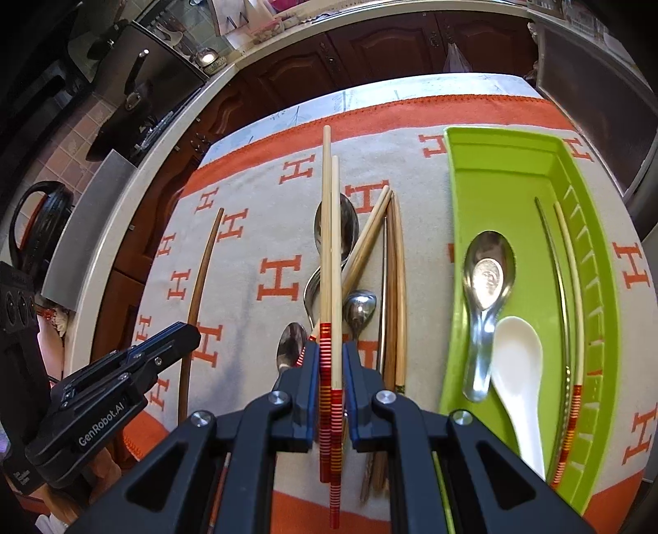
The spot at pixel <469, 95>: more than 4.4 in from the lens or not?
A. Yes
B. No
A. Yes

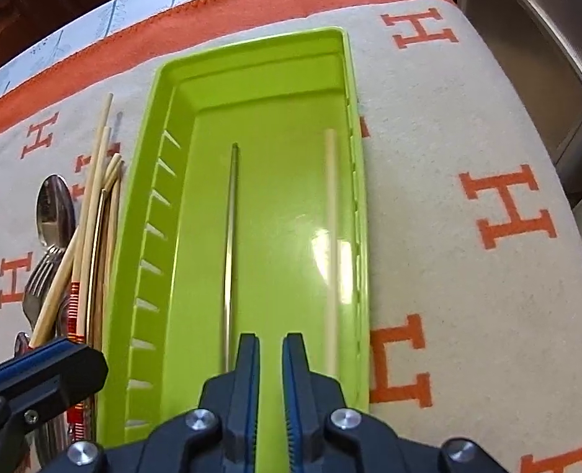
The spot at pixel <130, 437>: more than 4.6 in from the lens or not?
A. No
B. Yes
B. Yes

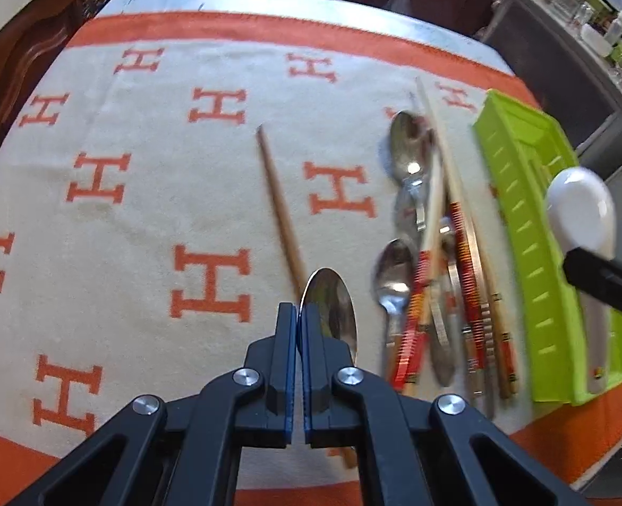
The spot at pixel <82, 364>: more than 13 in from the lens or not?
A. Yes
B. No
B. No

